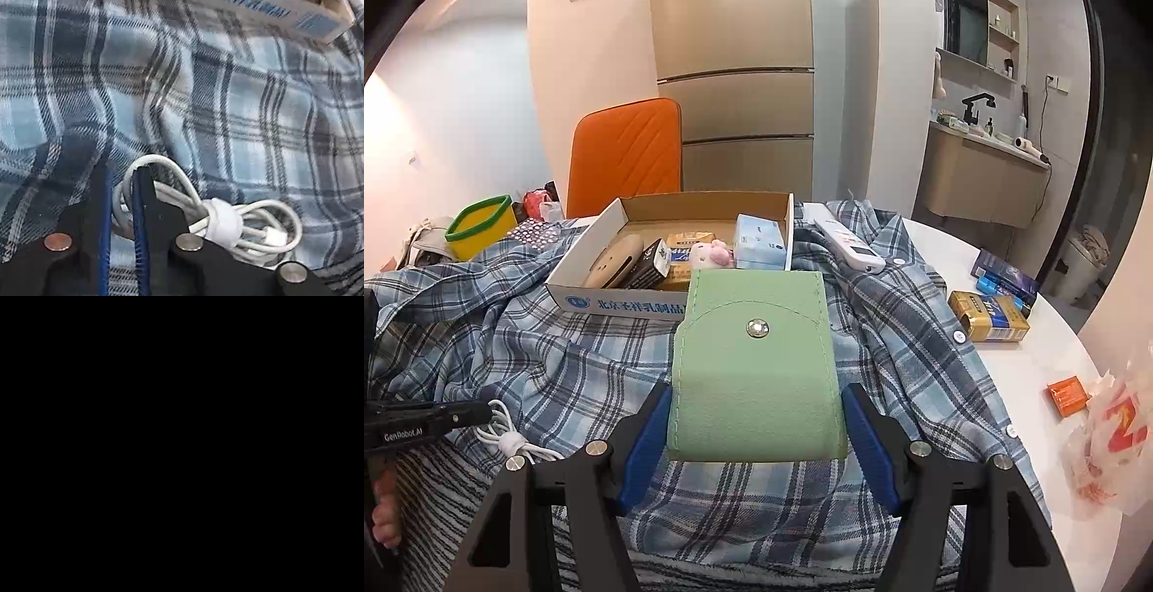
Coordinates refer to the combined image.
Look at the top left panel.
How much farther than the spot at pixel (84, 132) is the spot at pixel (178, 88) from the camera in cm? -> 4.5 cm
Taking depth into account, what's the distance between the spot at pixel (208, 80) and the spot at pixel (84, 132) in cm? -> 9.1 cm
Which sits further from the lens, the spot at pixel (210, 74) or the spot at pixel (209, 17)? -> the spot at pixel (209, 17)
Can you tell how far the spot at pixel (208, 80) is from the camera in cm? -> 19.9 cm
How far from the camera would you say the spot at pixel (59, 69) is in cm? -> 15.8 cm
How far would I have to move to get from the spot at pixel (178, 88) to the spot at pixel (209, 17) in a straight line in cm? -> 8.5 cm
